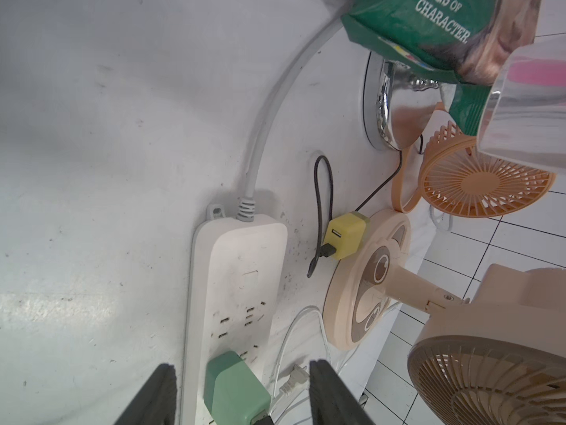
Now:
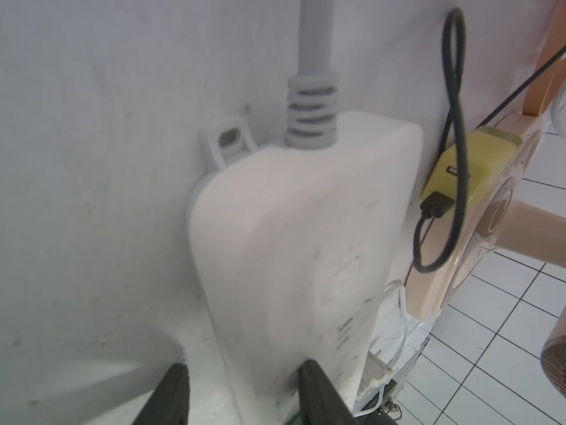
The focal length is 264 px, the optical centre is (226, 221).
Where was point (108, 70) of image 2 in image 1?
[172, 169]
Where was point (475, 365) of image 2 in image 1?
[404, 422]
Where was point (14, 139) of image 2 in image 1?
[145, 183]
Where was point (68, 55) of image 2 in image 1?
[164, 164]
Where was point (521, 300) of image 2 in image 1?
hidden
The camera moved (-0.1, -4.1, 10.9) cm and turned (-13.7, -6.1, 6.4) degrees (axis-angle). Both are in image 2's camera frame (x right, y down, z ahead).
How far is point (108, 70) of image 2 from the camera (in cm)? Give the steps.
In image 1: (172, 169)
Lens distortion: small, but non-square pixels can throw off triangulation
Depth ≈ 4.6 cm
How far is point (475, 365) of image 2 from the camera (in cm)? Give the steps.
In image 1: (404, 422)
Lens distortion: small, but non-square pixels can throw off triangulation
Depth ≈ 59.9 cm
